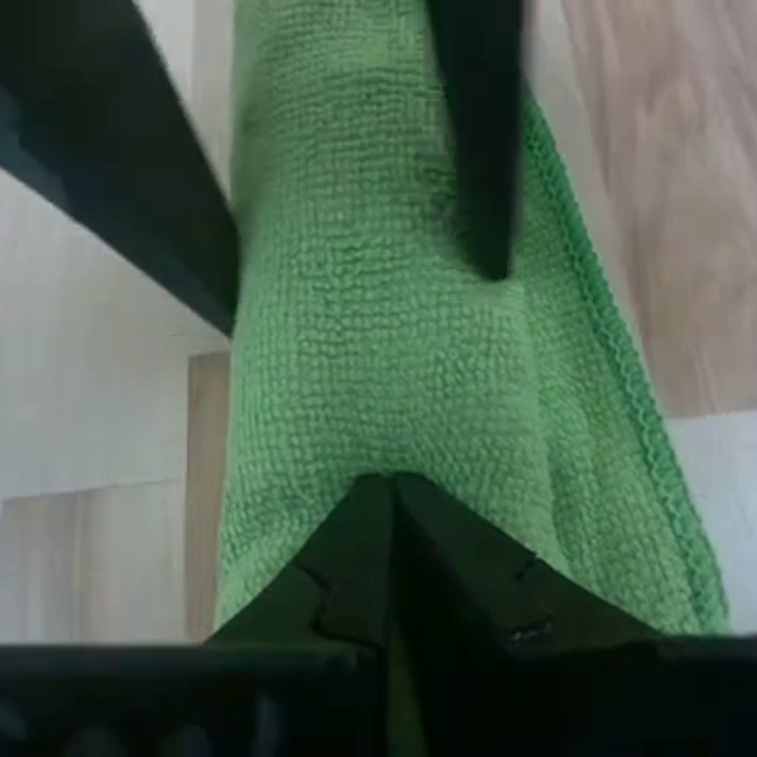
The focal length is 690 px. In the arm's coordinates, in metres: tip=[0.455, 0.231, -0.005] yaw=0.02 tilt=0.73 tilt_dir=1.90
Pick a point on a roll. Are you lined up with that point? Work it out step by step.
Roll: at (373, 455)
Spot straight below the gripper: (399, 507)
Error right in the picture ≈ -0.001 m
Error up in the picture ≈ 0.004 m
Picture right, in the arm's axes = (cos(yaw), sin(yaw)) = (cos(0.02), sin(0.02)) = (1.000, 0.020)
Picture up, in the arm's axes = (-sin(yaw), cos(yaw)) = (-0.020, 1.000)
Move = error right × picture right + error up × picture up = -0.001 × (1.000, 0.020) + 0.004 × (-0.020, 1.000) = (-0.001, 0.004) m
Target = tip + move = (0.455, 0.231) + (-0.001, 0.004) = (0.454, 0.235) m
Length of the move = √((-0.001)² + 0.004²) = 0.004 m
Lined up (within 0.02 m)? 0.004 < 0.02, so yes
